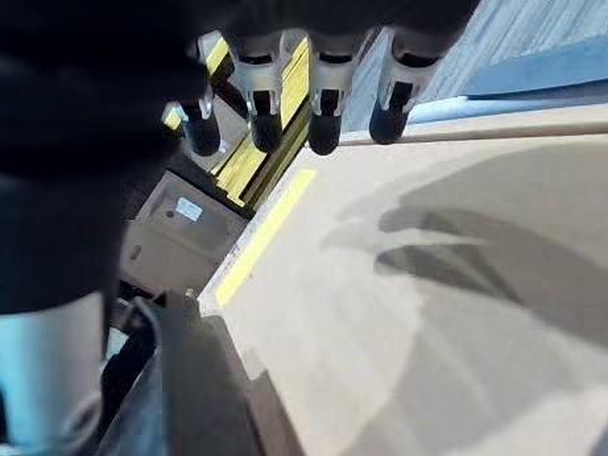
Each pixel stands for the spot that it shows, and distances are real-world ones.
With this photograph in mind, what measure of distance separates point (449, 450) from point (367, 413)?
0.107ft

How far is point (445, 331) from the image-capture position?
15.1 centimetres

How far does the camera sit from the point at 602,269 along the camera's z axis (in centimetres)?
12.6

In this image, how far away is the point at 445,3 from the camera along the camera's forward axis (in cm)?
9.1

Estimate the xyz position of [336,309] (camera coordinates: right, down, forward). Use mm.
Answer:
(15, 39, 201)

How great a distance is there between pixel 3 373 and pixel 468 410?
4.80 inches

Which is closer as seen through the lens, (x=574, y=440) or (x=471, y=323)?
(x=574, y=440)

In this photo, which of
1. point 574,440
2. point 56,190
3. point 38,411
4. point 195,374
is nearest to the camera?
point 56,190

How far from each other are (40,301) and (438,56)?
0.368ft

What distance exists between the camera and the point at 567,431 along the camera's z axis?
0.352ft

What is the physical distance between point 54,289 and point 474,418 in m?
0.12

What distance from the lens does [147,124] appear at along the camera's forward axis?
0.06 m

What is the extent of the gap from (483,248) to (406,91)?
66 mm

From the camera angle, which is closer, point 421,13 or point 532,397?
point 421,13

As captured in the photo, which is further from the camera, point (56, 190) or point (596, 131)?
point (596, 131)

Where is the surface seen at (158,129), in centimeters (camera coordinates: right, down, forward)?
(-2.3, -1.5, 6.4)

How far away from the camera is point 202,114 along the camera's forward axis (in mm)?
149

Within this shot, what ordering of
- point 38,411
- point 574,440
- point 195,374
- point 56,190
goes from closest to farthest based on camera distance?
point 56,190, point 38,411, point 574,440, point 195,374

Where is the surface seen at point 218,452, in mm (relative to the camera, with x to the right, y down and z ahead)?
(-24, 63, 116)

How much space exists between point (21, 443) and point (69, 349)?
2.6 centimetres

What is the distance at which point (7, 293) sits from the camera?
6.8 centimetres

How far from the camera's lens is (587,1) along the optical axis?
99.8 cm

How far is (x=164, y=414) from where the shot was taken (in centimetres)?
11.3
